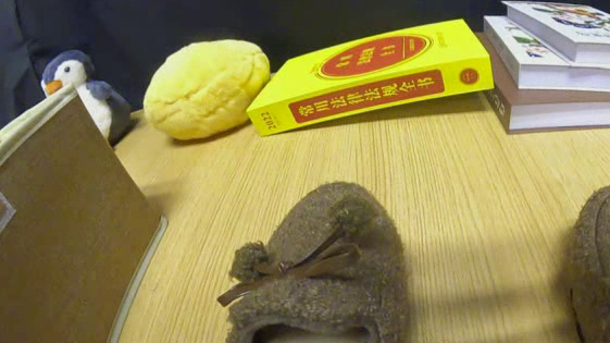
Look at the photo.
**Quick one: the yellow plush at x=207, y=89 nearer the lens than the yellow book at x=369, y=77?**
No.

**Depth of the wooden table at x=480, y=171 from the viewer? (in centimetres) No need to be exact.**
I'd estimate 27 centimetres.

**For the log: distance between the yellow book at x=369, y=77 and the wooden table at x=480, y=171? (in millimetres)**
About 150 millimetres apart.

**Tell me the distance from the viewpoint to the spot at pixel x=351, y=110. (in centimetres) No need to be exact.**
Around 37 centimetres.

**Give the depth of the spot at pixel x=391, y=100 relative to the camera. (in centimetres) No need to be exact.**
Maybe 35 centimetres.

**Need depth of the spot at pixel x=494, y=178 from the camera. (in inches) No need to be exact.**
It's roughly 10 inches from the lens.

